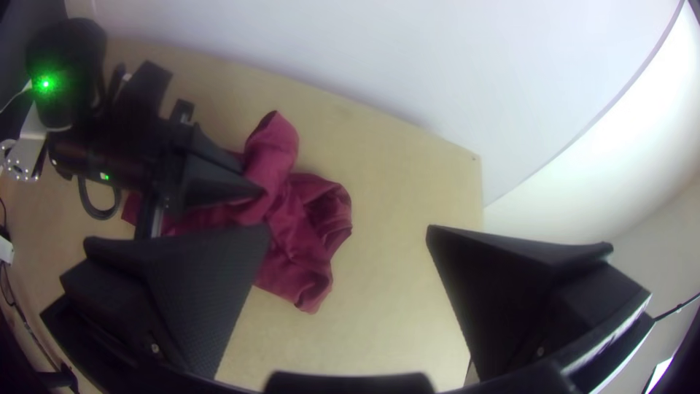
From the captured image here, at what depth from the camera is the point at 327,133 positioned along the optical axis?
43.2cm

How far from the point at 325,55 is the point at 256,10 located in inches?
8.10

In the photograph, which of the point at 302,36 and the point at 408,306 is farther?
the point at 302,36

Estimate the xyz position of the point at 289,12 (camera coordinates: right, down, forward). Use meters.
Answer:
(-0.137, -0.344, 0.469)

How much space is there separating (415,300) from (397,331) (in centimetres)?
5.3

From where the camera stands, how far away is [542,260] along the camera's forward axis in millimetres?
43

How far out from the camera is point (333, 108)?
1.533 ft

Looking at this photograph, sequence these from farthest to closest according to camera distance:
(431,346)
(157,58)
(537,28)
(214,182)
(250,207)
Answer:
(157,58) > (537,28) > (431,346) > (250,207) > (214,182)

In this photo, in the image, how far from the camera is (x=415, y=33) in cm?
45.1

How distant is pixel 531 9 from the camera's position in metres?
0.313

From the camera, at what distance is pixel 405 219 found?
382 millimetres

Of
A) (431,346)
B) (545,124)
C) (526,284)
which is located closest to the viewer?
(526,284)

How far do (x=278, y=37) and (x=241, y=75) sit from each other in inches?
5.95

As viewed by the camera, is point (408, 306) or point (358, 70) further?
point (358, 70)

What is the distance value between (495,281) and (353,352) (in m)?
0.292

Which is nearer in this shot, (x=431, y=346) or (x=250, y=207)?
(x=250, y=207)

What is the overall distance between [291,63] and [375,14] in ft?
0.829

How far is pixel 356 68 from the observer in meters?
0.556

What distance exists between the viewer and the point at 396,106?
62.1 cm

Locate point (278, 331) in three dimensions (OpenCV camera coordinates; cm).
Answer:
(-8.9, 20.4, 25.3)

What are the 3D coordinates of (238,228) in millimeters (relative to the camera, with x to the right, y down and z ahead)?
(-40, 21, 80)

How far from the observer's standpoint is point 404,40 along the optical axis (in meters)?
0.471

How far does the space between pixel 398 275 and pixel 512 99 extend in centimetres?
47.7
